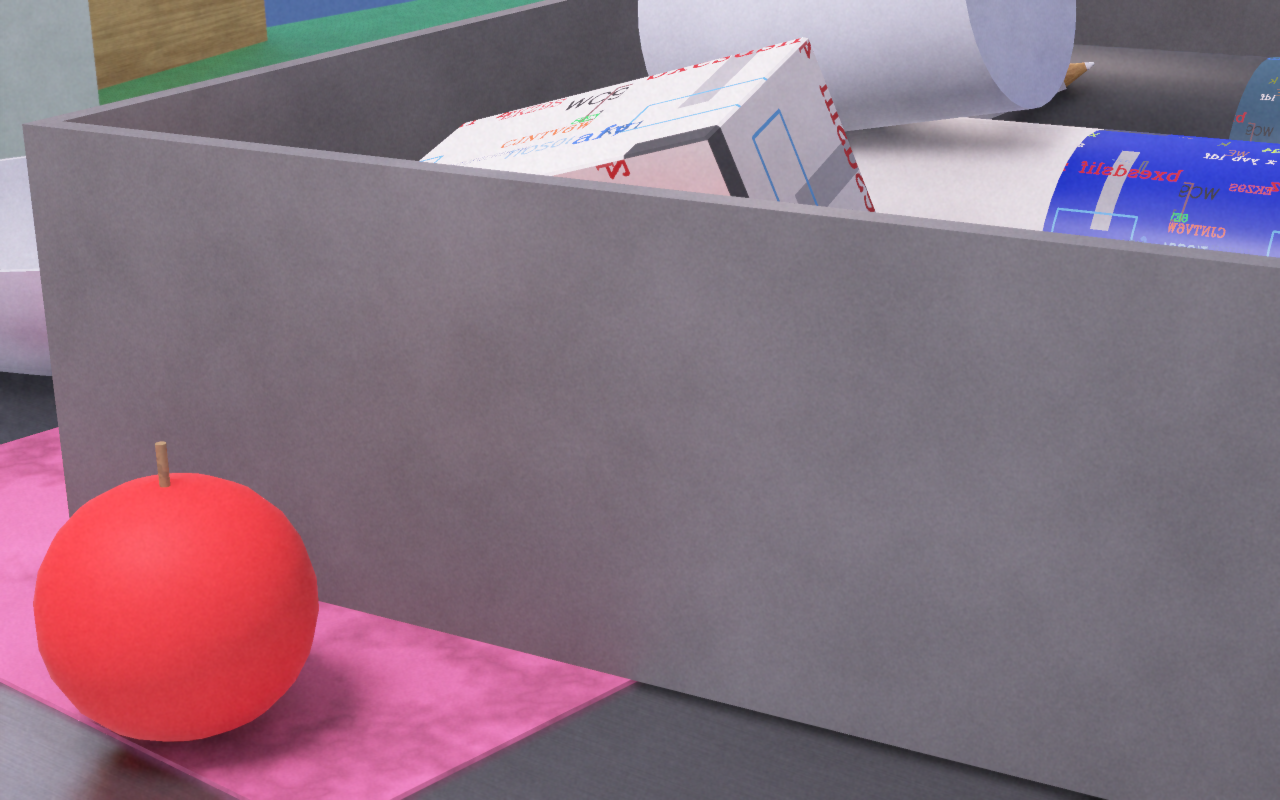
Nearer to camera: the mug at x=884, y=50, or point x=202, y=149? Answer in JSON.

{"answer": "point x=202, y=149"}

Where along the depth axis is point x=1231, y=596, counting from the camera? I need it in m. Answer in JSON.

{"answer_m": 0.445}

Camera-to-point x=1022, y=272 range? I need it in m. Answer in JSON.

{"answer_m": 0.450}

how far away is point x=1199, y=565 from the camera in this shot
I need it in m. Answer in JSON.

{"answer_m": 0.447}

